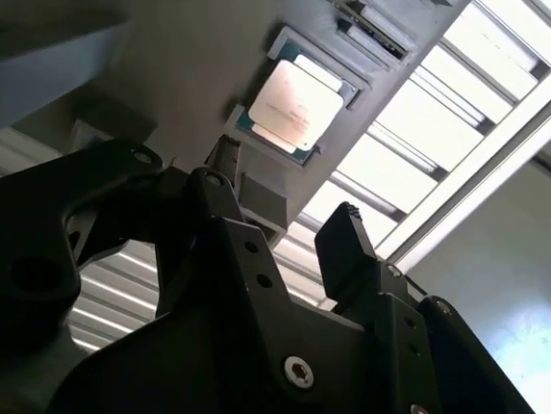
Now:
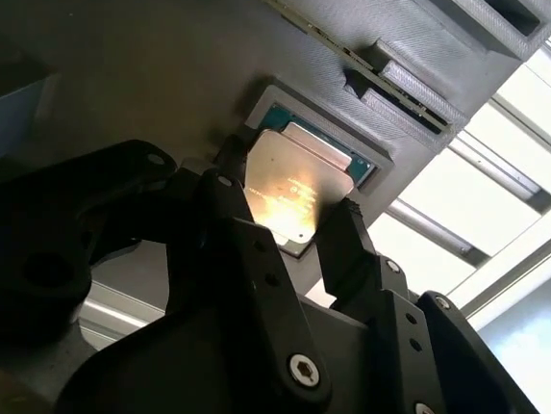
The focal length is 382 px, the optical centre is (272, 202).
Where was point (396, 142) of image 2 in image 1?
[374, 75]
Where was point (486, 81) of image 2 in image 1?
[435, 26]
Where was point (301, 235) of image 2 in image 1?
[305, 143]
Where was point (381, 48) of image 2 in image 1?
[361, 2]
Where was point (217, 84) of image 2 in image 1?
[247, 28]
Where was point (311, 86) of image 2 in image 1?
[313, 30]
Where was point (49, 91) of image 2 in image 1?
[127, 33]
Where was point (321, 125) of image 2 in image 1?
[321, 57]
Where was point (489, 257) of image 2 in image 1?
[448, 173]
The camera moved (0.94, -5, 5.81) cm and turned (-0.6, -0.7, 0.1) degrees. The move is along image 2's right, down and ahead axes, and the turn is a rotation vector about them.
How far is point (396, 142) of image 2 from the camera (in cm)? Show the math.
Same point in image 1: (374, 75)
Lens distortion: small
With the camera's turn undone = (374, 75) rotated by (0.6, 0.7, -0.1) degrees = (379, 70)
Parallax in y = 70 − 142 = -72 px
Pixels from centre = 70 − 202 = -132 px
Depth = (focal length × move down − pixels from centre × move ahead) / parallax = (382 × (-5) − (-132) × 5.81) / (-72) = (-1910 − (-766.92)) / (-72) = -1143.08 / (-72) = 15.9 cm
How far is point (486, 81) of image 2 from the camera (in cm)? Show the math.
Same point in image 1: (435, 26)
Lens distortion: small
With the camera's turn undone = (435, 26) rotated by (0.6, 0.7, -0.1) degrees = (441, 20)
Parallax in y = 20 − 81 = -61 px
Pixels from centre = 20 − 202 = -182 px
Depth = (focal length × move down − pixels from centre × move ahead) / parallax = (382 × (-5) − (-182) × 5.81) / (-61) = (-1910 − (-1057.42)) / (-61) = -852.58 / (-61) = 14.0 cm
